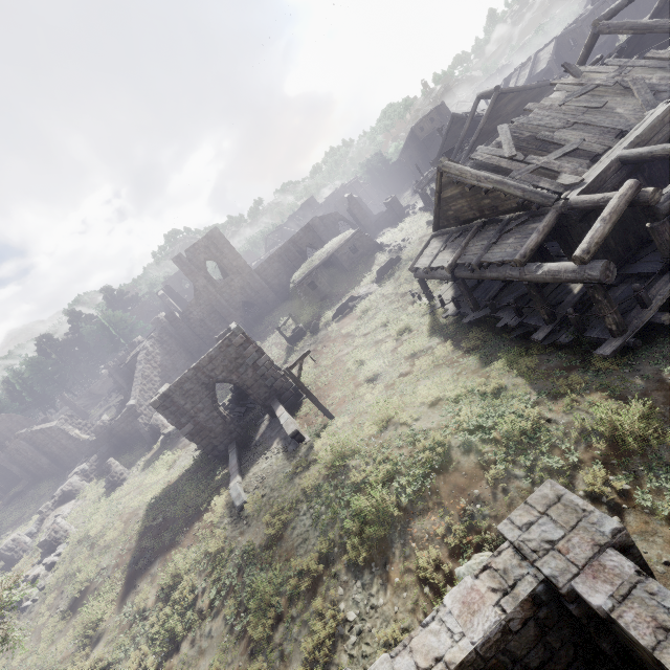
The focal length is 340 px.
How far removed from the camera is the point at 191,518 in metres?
14.5

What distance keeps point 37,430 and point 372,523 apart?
123 ft

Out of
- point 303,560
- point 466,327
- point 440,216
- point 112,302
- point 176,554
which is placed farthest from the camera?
point 112,302

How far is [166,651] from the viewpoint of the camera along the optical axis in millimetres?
10219

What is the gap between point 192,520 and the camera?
14312 millimetres

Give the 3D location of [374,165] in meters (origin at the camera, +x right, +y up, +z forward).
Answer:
(9.10, 39.18, 77.62)

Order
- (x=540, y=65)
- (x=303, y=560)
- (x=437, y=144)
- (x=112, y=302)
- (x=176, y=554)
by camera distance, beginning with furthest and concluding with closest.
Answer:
1. (x=112, y=302)
2. (x=437, y=144)
3. (x=540, y=65)
4. (x=176, y=554)
5. (x=303, y=560)

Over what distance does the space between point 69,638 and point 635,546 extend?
763 inches

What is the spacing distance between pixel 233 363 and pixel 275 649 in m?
12.5

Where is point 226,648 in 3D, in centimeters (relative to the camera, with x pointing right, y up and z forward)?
(-298, -864, 923)

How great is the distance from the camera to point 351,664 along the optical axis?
7.36m

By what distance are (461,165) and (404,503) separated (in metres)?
13.1

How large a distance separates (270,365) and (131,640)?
472 inches

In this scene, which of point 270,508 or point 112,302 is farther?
point 112,302

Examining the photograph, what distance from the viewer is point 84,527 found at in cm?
1950

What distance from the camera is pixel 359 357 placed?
19.9 meters

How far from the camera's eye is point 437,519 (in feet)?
28.5

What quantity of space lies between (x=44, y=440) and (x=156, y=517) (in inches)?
1013

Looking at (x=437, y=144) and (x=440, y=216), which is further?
(x=437, y=144)

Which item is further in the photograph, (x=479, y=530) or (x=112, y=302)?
(x=112, y=302)

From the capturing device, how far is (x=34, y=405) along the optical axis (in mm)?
71438

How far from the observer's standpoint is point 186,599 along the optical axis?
11359 millimetres

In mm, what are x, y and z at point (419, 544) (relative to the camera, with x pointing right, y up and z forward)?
(2140, -5331, 8508)
